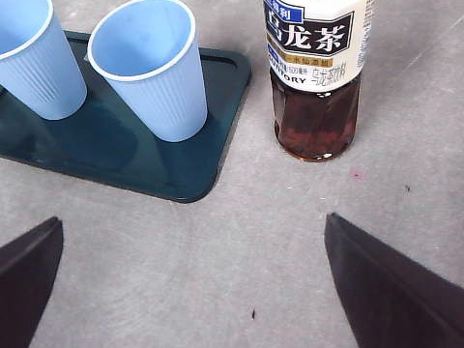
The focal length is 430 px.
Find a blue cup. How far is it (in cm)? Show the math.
Position in the image: (13, 34)
Edges: (3, 85), (57, 20)
Size in pixels = √((57 − 3)² + (85 − 20)²) = 85 px
Actual size ≈ 7.3 cm
Distance from the camera = focal length × actual size ÷ size in pixels = 430 × 7.3 ÷ 85 = 36.9 cm
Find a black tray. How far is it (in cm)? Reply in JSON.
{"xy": [102, 145], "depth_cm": 40.8}
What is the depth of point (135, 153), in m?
0.395
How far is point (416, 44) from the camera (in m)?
0.395
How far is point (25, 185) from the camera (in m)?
0.406
